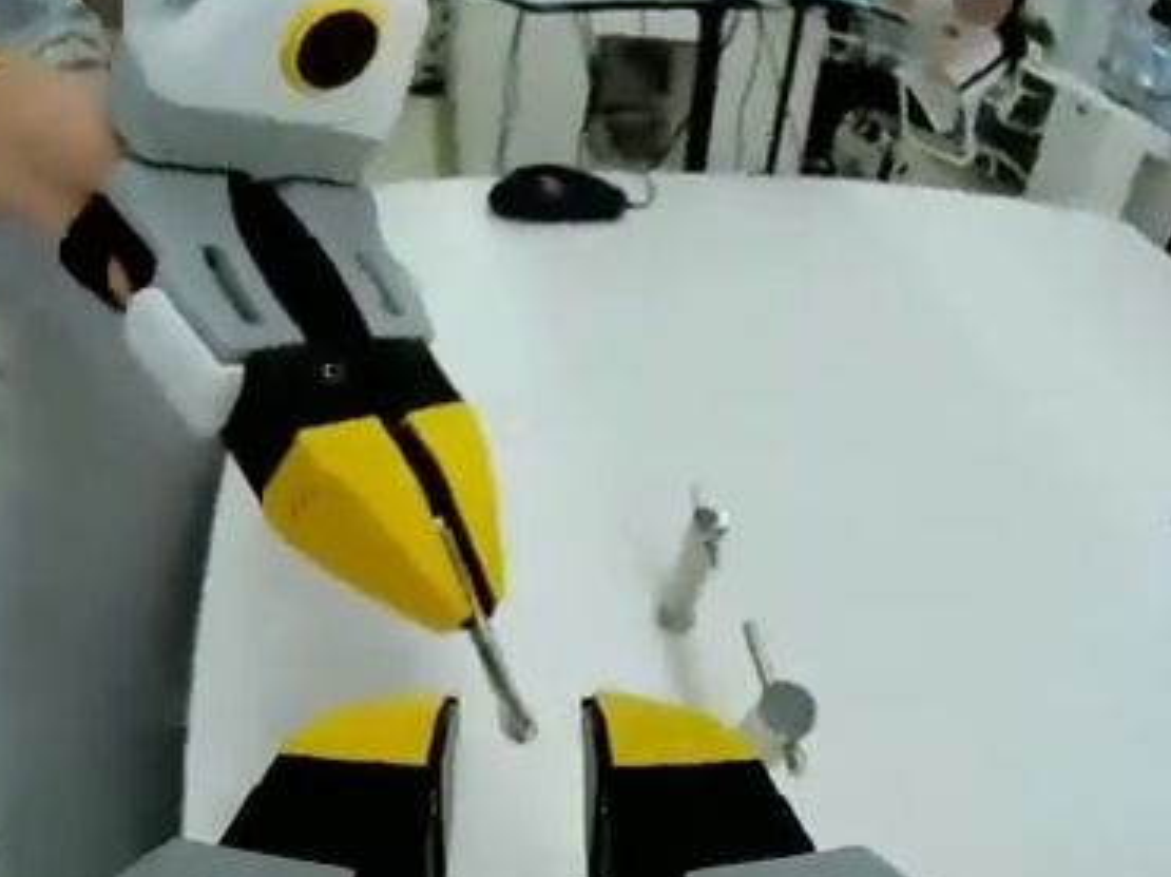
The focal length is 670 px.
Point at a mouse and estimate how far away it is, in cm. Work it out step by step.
Pixel: (545, 191)
Edge pixels: (488, 193), (625, 193)
Size in pixels = 625 − 488 = 137 px
True size ≈ 10.9 cm
Distance = focal length × true size / size in pixels = 670 × 10.9 / 137 = 53.3 cm
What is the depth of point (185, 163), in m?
0.146
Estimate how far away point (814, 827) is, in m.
0.185
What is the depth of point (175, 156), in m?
0.143
